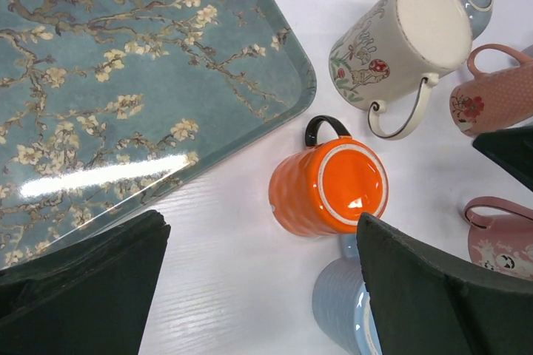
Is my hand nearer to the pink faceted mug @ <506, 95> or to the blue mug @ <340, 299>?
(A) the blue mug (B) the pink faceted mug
A
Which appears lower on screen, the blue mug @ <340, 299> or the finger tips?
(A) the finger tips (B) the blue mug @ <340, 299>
B
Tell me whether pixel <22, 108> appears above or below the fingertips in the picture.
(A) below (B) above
B
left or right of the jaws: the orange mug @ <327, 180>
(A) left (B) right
B
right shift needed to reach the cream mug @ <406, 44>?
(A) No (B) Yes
B
